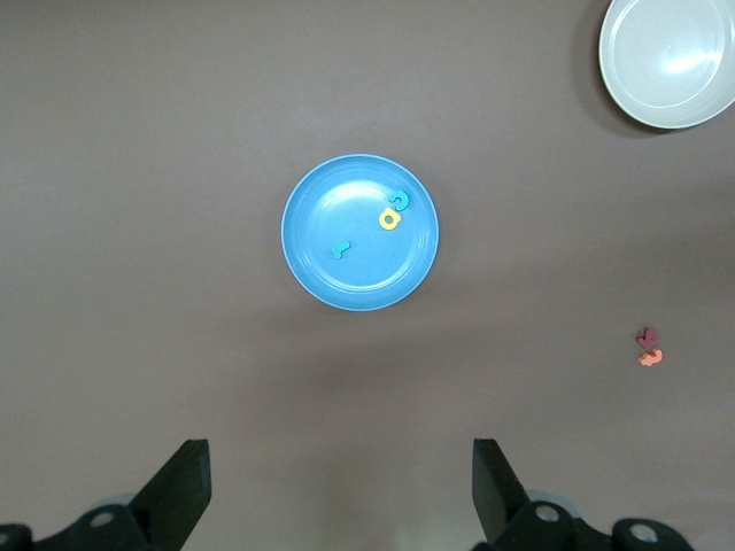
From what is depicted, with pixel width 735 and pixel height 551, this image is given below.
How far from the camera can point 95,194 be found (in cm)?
56.4

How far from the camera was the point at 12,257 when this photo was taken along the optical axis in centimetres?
57.6

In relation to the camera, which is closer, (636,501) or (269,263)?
(269,263)

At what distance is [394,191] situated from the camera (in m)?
0.564

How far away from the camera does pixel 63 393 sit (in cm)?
61.1

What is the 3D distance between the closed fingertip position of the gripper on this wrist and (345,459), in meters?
0.514

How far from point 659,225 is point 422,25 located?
1.328 feet

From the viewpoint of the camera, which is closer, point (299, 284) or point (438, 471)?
point (299, 284)

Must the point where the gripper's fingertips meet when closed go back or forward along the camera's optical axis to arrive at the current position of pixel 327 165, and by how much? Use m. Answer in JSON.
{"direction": "forward", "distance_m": 0.382}

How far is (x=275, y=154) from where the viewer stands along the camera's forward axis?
1.841 ft

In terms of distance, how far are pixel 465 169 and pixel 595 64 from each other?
0.672 ft

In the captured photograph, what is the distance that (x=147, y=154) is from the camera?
55.7 centimetres

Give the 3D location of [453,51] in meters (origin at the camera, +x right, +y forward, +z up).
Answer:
(0.101, 0.544, 0.282)

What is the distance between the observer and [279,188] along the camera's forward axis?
0.569m

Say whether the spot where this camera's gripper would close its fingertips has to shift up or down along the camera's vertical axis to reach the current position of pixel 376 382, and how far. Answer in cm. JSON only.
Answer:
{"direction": "down", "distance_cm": 8.0}

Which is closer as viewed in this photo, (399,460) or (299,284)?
(299,284)

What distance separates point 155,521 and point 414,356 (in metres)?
0.514

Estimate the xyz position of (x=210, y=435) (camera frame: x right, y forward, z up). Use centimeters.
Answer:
(-22.7, 62.8, -22.0)

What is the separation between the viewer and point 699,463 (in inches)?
25.77

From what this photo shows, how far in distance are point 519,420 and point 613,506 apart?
0.689 ft

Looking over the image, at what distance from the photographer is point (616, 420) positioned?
639mm

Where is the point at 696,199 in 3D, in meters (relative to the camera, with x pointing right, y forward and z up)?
(0.432, 0.585, 0.108)

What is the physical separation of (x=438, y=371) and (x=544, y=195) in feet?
0.903

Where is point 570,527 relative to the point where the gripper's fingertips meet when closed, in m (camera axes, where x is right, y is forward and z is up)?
(0.055, -0.065, 0.007)

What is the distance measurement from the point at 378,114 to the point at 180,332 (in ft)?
1.272
